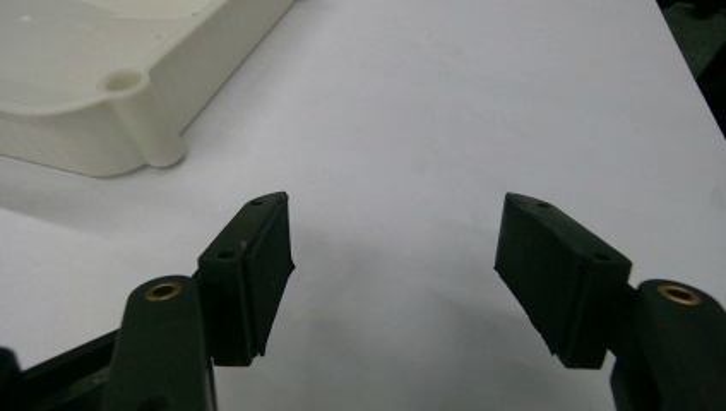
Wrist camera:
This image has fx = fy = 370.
Who's closer to the camera, the spot at (418, 386) or the spot at (410, 52)?
spot at (418, 386)
Give me the range from the camera to the tray located at (93, 103). Answer in centimeters. Digits only.
12.2
So how far is the spot at (418, 386) from the tray located at (93, 103)? Answer in centimeters. Digits only.
13.6
Distance of the spot at (410, 52) relative to the spot at (192, 317)? Answer in centimeters. Digits only.
18.8
